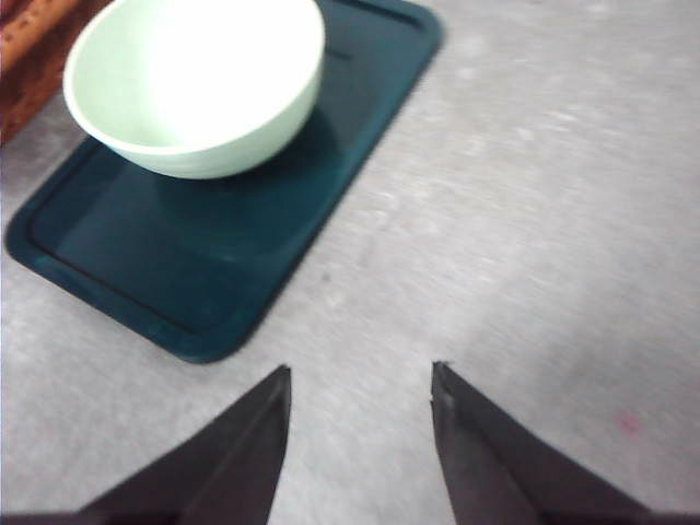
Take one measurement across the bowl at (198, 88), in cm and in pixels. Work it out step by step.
Actual size ≈ 12.2 cm
Opposite edges: (63, 89), (317, 89)
Apparent size = 317 - 63 = 254 px
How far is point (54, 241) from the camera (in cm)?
28.2
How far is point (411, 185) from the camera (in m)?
0.28
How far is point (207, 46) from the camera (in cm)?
29.7
